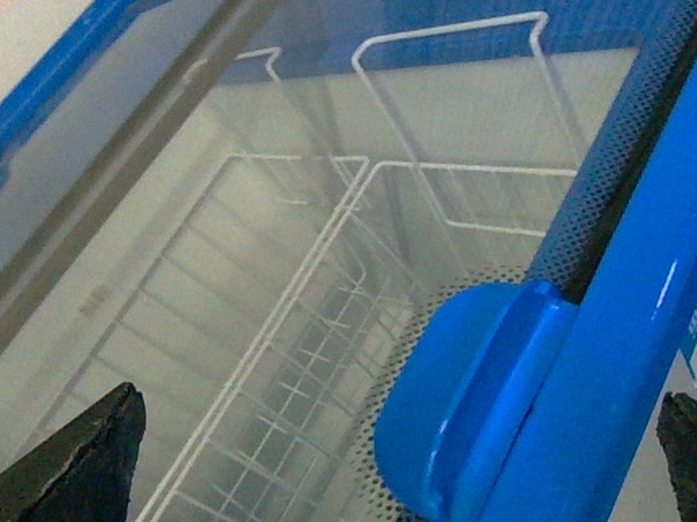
[request] Find: distance between gripper tips and the handle at [474, 396]. Roughly is fine. Write numbers in words.
[reply] eight centimetres
